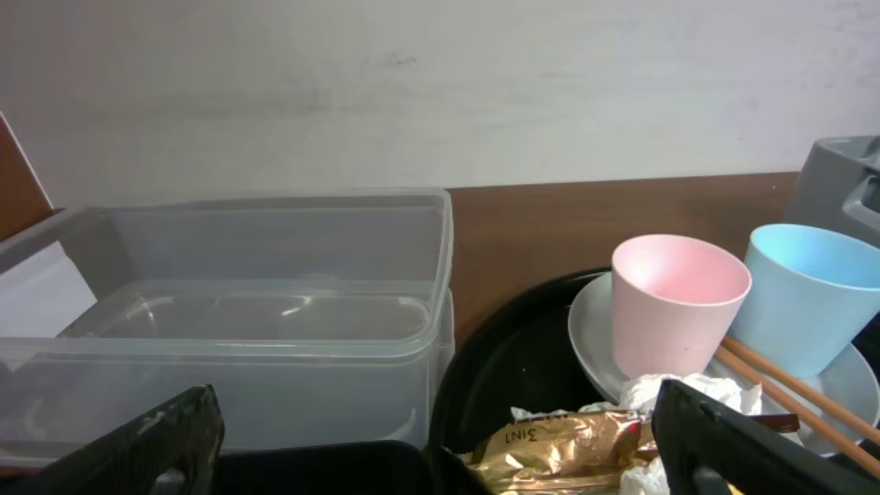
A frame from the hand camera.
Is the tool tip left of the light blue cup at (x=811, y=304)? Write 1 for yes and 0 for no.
1
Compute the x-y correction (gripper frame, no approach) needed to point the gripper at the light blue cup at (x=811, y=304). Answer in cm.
The sideways and vertical offset from the gripper's axis to the light blue cup at (x=811, y=304) is 22.6 cm right and 7.6 cm down.
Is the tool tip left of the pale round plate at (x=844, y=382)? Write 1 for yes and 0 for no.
1
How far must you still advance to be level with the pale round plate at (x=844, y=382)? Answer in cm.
14.7 cm or so.
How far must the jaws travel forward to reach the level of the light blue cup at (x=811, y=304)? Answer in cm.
About 15.6 cm, forward only.
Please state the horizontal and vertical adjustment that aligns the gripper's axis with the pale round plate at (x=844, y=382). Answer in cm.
It's 26.0 cm right and 13.0 cm down in the gripper's frame.
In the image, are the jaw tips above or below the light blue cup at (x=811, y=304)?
In the image, the jaw tips are below the light blue cup at (x=811, y=304).
